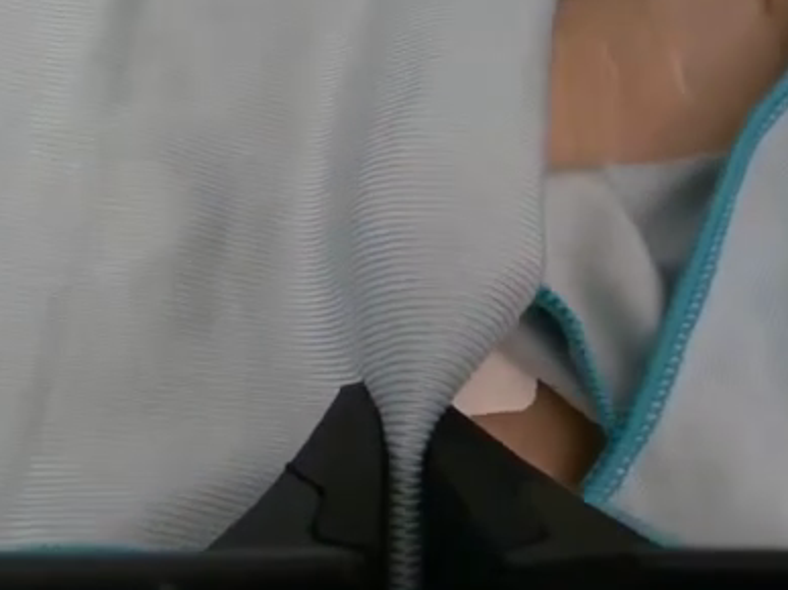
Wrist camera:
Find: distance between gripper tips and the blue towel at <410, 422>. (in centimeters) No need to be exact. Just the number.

2

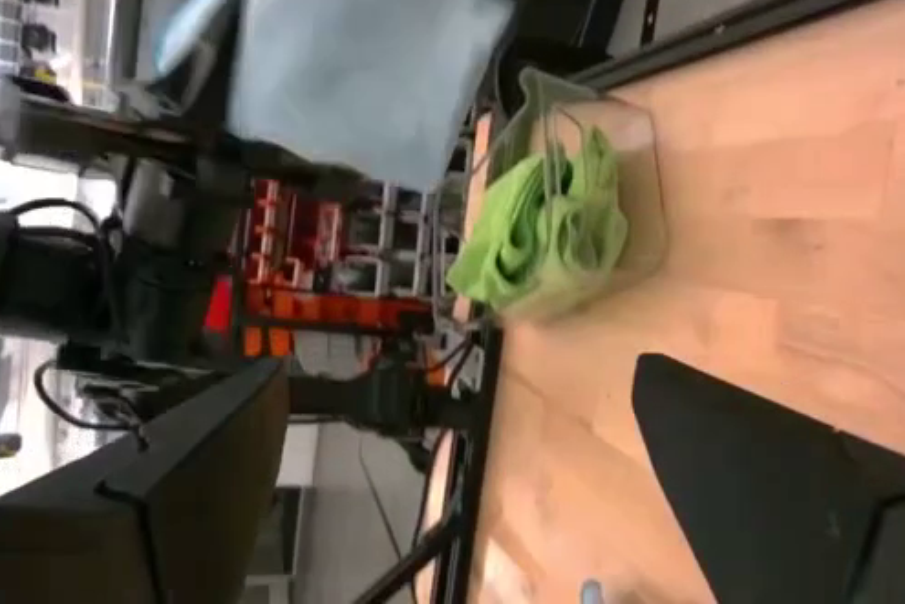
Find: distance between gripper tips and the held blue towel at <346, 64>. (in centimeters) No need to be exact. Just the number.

21

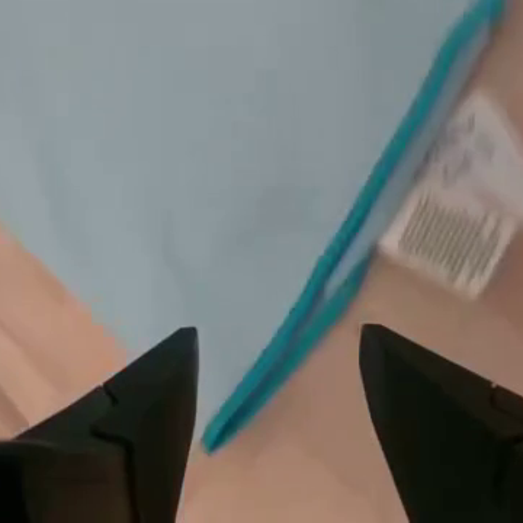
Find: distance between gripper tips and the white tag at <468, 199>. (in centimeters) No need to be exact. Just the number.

8

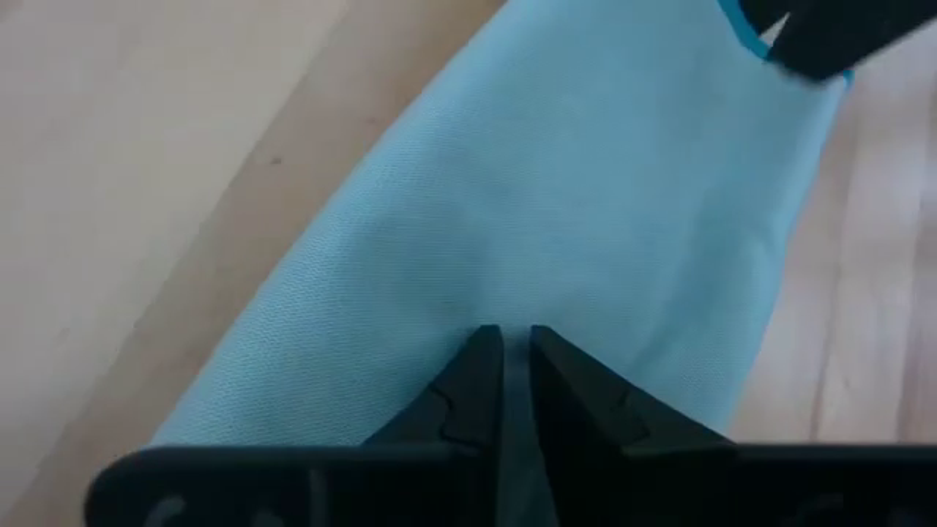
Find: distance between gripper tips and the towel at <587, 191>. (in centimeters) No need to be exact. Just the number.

5

